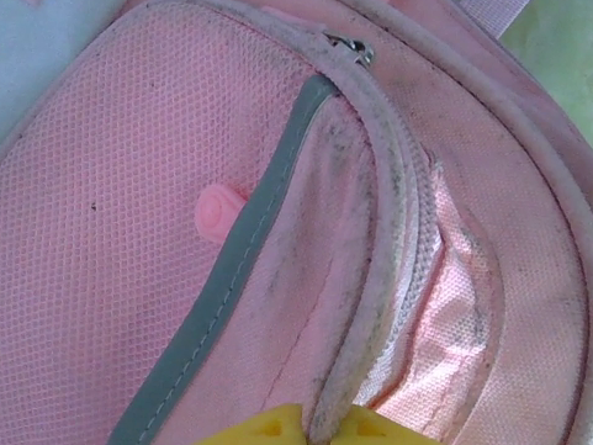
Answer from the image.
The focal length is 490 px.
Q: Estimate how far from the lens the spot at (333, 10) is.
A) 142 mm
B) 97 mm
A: A)
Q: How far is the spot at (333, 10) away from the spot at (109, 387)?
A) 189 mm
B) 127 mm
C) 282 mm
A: B)
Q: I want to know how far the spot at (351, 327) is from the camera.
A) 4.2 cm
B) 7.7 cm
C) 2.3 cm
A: B)
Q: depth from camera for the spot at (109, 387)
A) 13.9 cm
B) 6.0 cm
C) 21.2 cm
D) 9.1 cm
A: A)
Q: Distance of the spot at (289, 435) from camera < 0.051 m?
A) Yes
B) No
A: B)
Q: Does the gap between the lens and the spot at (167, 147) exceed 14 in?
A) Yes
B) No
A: B)
